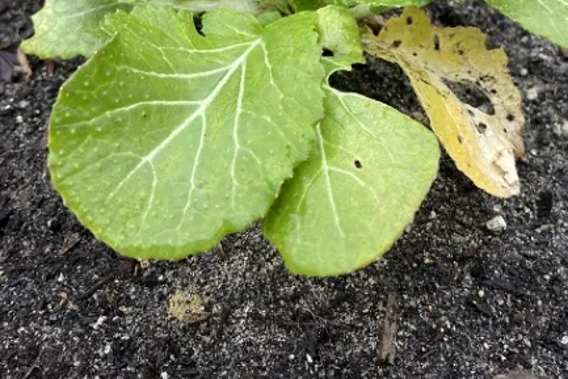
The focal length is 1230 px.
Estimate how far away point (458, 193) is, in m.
0.421
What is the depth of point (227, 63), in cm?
39.1
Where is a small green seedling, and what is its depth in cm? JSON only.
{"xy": [304, 0], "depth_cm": 42.9}
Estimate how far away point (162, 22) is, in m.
0.385
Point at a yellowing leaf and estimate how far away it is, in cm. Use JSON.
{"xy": [444, 102], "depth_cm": 39.9}
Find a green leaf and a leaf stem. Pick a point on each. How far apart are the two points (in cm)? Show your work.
Green leaf: pixel (184, 126), depth ≈ 37.2 cm
Leaf stem: pixel (217, 4), depth ≈ 42.9 cm
Difference in the image plane ≈ 3.9 cm
Depth difference = 42.9 - 37.2 = 5.7 cm
Straight-line distance = √(difference in the image plane² + depth difference²) = √(3.9² + 5.7²) = 6.9 cm
